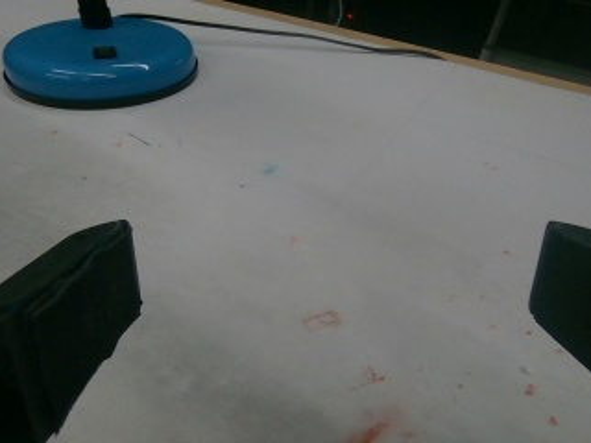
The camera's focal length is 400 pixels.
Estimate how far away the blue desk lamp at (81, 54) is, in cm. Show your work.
Real size ≈ 12.9 cm
Endpoints: (4, 54), (192, 54)
Apparent size = 192 - 4 = 188 px
Depth = focal length * real size / apparent size = 400 * 12.9 / 188 = 27.4 cm
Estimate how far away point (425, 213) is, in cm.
20.8
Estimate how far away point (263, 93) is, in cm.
31.2
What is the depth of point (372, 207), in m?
0.209
